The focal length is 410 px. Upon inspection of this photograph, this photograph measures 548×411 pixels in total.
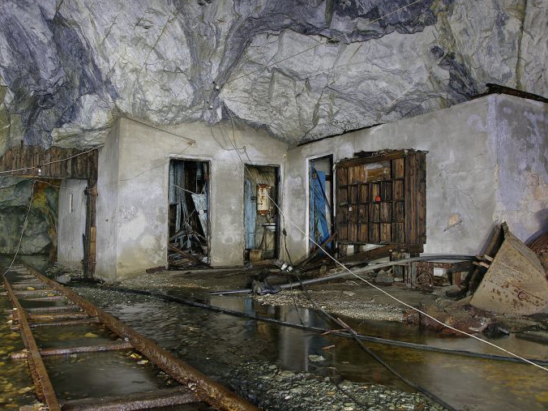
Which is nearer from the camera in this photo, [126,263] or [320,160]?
[126,263]

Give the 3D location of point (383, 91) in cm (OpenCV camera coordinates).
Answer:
(232, -243, 884)

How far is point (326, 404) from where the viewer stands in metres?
2.91

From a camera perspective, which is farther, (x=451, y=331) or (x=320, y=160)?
(x=320, y=160)

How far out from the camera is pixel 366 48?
27.8 feet

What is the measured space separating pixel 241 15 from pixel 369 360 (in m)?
6.86

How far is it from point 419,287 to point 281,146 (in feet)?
18.9

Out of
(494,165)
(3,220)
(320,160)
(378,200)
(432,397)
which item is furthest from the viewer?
(3,220)

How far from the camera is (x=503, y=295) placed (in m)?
5.89

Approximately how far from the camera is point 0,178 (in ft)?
34.0

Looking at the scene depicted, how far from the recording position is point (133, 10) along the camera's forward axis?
7.71 m

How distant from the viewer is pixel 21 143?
9.67m

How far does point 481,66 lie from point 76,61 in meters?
7.97

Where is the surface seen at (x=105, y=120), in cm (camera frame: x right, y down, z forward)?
(-403, -204, 964)

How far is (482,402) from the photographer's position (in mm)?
3023

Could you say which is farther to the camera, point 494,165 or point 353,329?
point 494,165

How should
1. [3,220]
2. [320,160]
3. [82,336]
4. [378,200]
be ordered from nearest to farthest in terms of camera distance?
[82,336] < [378,200] < [320,160] < [3,220]

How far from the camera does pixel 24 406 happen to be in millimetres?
2515

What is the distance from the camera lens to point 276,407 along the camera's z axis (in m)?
2.87

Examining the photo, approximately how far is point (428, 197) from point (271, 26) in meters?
4.68

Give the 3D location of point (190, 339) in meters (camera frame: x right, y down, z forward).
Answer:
(-0.94, 1.50, 4.57)

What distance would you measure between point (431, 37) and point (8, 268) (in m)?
13.0

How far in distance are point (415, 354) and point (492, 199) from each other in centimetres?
400
